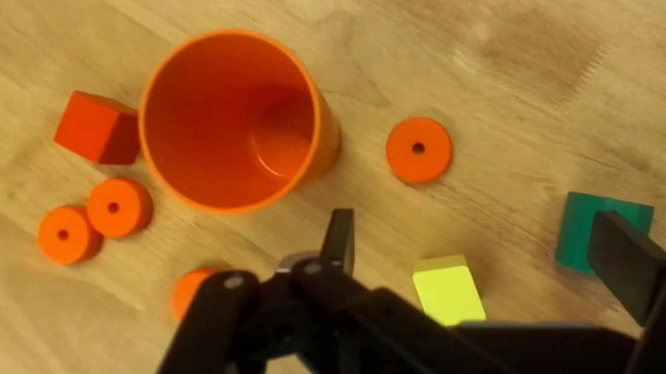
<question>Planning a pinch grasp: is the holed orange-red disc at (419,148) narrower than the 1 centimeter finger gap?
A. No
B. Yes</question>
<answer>A</answer>
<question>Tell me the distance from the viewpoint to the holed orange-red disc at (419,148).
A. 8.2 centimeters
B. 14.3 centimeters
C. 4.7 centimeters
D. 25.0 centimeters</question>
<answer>D</answer>
